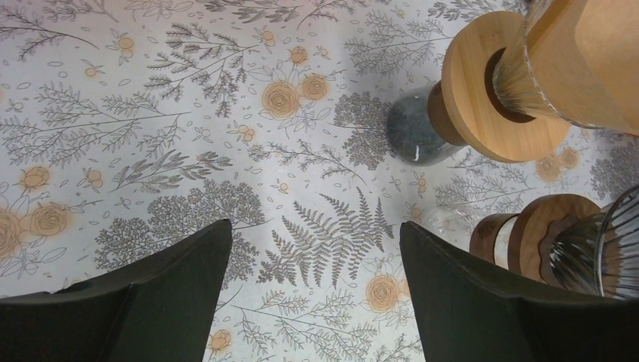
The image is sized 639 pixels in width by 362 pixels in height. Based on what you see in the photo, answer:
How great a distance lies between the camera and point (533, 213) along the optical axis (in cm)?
24.0

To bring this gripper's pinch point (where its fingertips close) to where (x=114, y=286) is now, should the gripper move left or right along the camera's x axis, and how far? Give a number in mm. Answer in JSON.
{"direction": "left", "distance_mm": 45}

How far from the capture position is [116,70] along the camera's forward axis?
1.004 ft

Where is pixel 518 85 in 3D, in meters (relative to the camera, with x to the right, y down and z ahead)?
(0.128, -0.064, 0.208)

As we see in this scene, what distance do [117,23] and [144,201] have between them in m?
0.175

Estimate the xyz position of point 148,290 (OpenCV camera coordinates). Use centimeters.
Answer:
(-4.1, 2.5, 7.6)

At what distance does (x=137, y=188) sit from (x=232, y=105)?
4.79 inches

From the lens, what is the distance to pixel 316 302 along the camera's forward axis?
1.104 feet

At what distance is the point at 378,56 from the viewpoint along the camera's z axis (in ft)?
1.249

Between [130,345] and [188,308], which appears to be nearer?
[130,345]

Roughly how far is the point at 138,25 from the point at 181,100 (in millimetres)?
85

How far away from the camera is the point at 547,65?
17.9 centimetres

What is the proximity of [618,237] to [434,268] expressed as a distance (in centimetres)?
23.4

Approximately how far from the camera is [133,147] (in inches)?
11.97

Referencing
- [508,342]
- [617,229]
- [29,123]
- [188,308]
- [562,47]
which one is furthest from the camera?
[29,123]

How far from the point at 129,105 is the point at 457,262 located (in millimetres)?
323

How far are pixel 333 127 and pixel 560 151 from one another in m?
0.327

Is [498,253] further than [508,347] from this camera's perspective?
Yes

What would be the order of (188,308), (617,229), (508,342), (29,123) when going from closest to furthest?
1. (508,342)
2. (188,308)
3. (617,229)
4. (29,123)

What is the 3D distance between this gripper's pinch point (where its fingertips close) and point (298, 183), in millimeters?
195

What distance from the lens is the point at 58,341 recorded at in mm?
53

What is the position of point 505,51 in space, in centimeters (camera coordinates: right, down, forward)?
(12.8, -9.3, 22.3)

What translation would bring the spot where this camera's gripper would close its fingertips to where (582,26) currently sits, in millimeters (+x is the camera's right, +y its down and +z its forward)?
(131, -96, 8)

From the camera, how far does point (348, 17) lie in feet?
1.230

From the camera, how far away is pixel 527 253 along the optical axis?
0.235 m

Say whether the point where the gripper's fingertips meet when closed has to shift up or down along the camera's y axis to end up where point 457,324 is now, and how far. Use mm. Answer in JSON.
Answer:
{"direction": "down", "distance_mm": 20}

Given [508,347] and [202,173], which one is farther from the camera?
[202,173]
